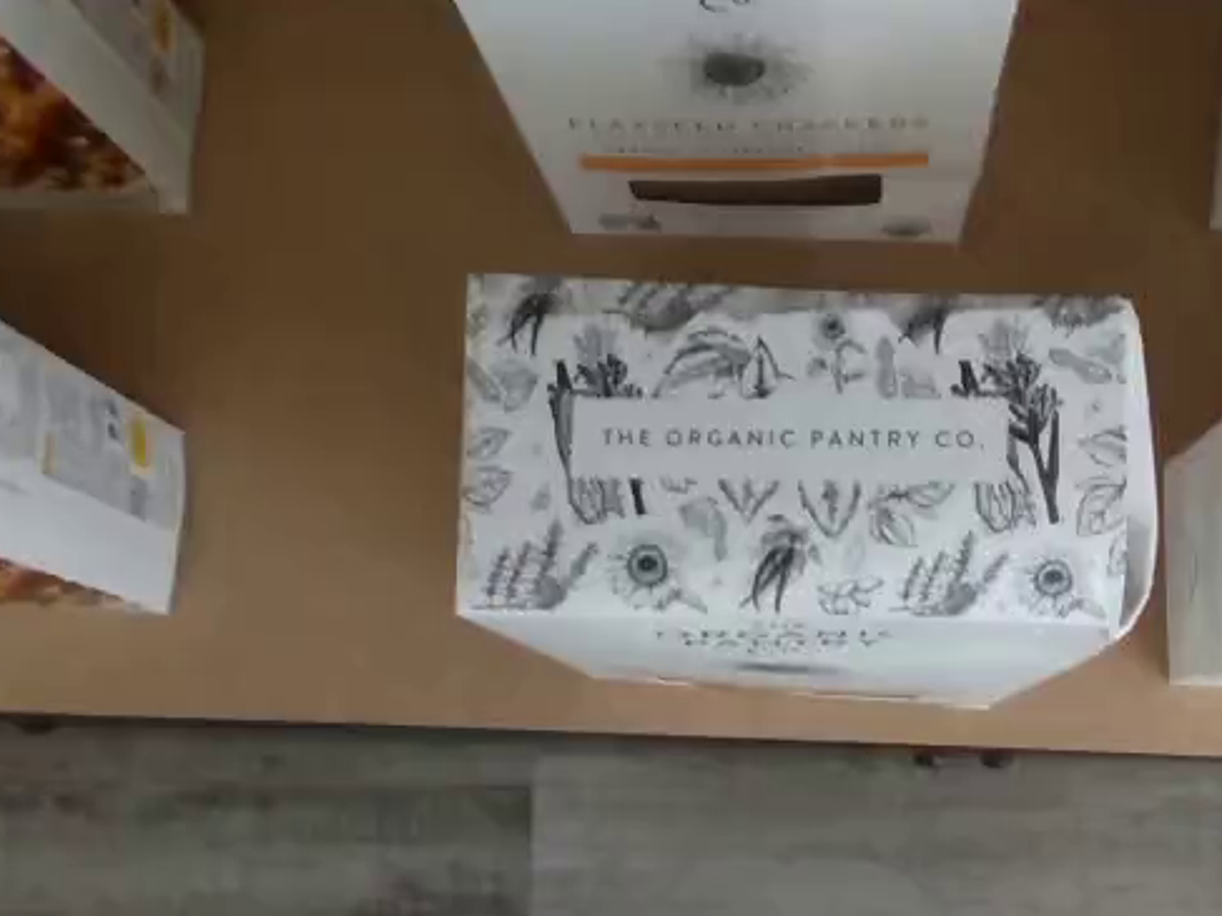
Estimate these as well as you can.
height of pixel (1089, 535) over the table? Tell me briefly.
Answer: Its height is 188 mm.
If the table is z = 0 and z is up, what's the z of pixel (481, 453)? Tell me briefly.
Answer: Its height is 184 mm.
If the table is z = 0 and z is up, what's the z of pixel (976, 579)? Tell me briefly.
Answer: Its height is 185 mm.
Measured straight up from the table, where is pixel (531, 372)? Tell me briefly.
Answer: Its height is 186 mm.
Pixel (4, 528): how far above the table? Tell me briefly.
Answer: It's 105 mm up.
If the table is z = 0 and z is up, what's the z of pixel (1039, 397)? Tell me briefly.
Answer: Its height is 192 mm.
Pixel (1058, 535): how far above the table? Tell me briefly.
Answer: Its height is 188 mm.
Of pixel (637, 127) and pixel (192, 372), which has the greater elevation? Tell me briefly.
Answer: Pixel (637, 127) is higher.
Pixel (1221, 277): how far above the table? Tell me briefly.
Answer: Its height is 0 mm.
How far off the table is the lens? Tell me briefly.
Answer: It's 448 mm up.
